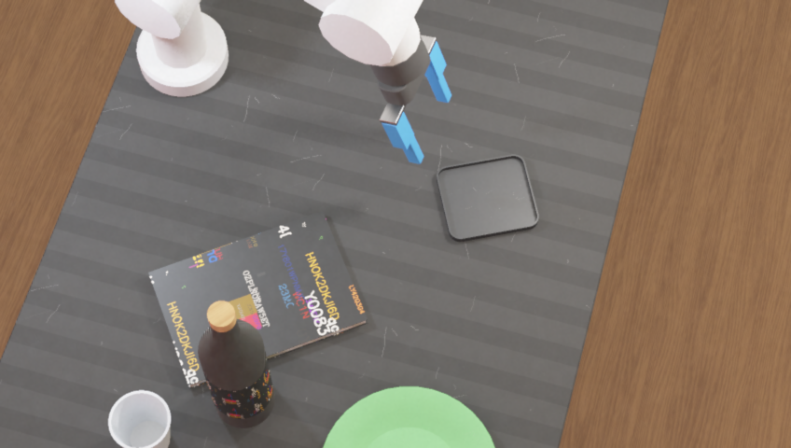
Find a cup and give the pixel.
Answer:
(141,421)

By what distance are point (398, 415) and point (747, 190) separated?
117.4 cm

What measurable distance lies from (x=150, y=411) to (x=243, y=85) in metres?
0.486

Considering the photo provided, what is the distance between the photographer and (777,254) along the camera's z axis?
9.237 feet

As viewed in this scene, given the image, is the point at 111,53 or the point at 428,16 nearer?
the point at 428,16

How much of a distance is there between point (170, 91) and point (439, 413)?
58.2 centimetres

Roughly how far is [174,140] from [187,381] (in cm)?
34.9

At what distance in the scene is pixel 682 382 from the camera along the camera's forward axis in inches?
106.90

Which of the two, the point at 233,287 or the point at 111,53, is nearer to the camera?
the point at 233,287

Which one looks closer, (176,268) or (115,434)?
(115,434)

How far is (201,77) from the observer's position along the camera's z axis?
2102 millimetres

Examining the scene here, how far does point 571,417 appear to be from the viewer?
2.688 meters

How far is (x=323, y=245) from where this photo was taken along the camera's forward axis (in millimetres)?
2024

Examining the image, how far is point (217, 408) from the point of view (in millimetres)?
1904

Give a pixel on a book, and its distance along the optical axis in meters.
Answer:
[263,290], 1.998 meters

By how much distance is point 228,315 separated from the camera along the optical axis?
1.677m

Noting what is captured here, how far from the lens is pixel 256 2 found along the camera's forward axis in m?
2.192

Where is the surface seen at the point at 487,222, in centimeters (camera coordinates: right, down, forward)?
(12.1, -0.2, 205.0)

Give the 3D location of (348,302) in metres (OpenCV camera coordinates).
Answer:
(-0.060, 0.101, 1.991)
